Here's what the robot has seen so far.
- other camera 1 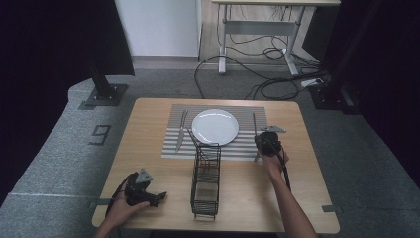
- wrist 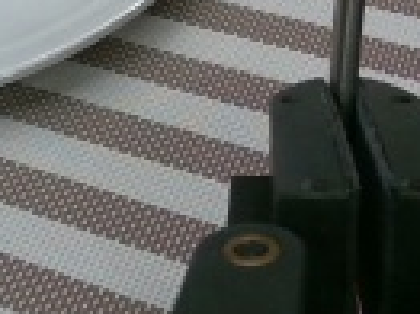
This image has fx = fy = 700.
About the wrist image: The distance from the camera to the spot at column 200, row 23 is 20.3 centimetres.
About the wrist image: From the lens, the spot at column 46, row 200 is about 17.9 centimetres away.
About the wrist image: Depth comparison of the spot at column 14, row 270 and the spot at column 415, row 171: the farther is the spot at column 14, row 270.
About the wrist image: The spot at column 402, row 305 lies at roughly 7.7 centimetres from the camera.
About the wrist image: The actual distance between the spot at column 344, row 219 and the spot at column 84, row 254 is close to 10.3 centimetres.
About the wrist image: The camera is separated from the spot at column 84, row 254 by 17.0 centimetres.
